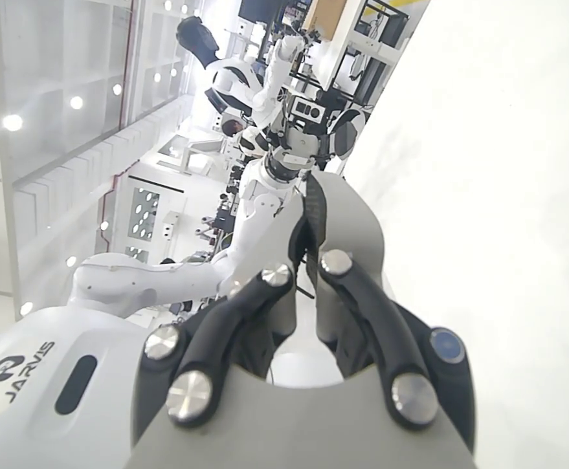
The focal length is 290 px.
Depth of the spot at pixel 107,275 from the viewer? 0.620 metres
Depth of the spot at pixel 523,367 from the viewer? 0.227 metres
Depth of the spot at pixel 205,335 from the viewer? 0.076 metres
